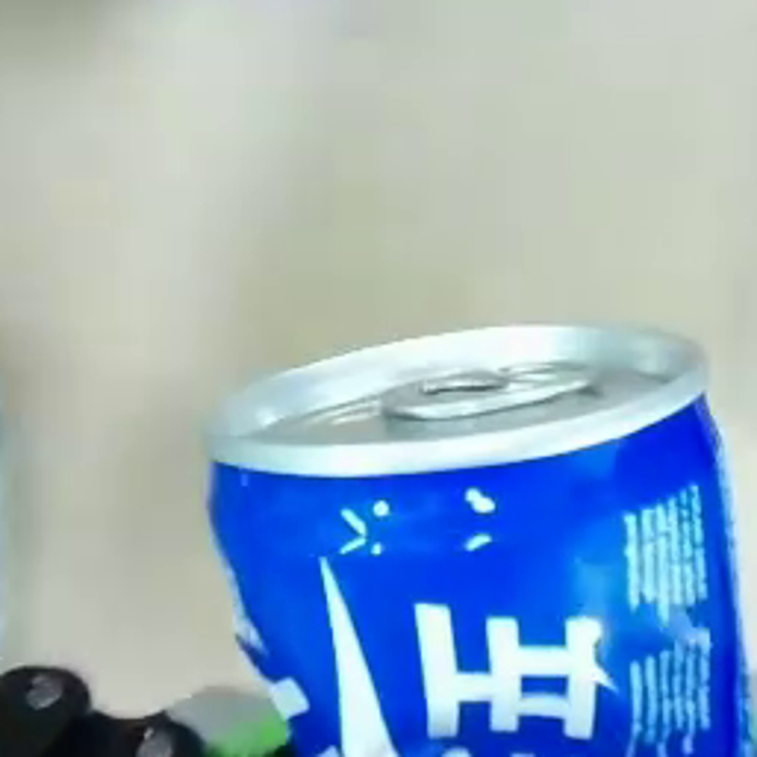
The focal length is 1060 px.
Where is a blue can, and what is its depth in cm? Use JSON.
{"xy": [469, 525], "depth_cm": 8.5}
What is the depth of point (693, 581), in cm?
9.1
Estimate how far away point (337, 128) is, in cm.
22.1
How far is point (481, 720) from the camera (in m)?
0.087
